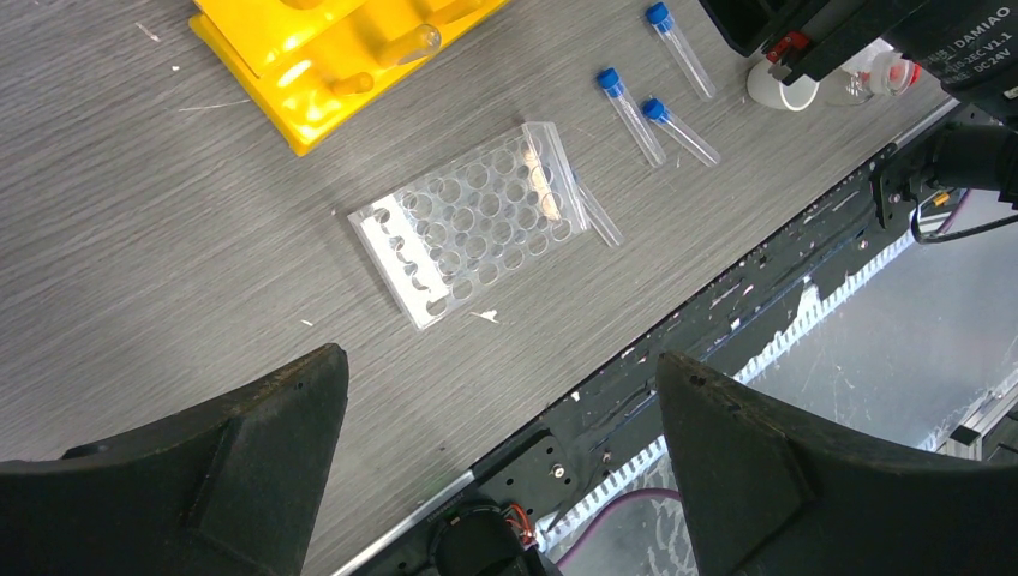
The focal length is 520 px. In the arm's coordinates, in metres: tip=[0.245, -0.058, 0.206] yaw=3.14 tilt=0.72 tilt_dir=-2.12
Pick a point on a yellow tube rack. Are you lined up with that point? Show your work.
Yellow tube rack: pixel (327, 65)
Spot straight below the gripper: (379, 248)
Offset right in the picture ≈ -0.020 m
Offset up in the picture ≈ 0.099 m
Picture right, in the arm's axes = (cos(yaw), sin(yaw)) = (cos(3.14), sin(3.14)) = (-1.000, 0.002)
Picture up, in the arm's axes = (-sin(yaw), cos(yaw)) = (-0.002, -1.000)
Move = offset right · picture right + offset up · picture up = -0.020 · (-1.000, 0.002) + 0.099 · (-0.002, -1.000) = (0.020, -0.099) m
Target = tip + move = (0.245, -0.058) + (0.020, -0.099) = (0.265, -0.157) m
Distance to move = √(0.020² + (-0.099)²) = 0.101 m
Lined up (within 0.02 m)? 0.101 ≥ 0.02, so no
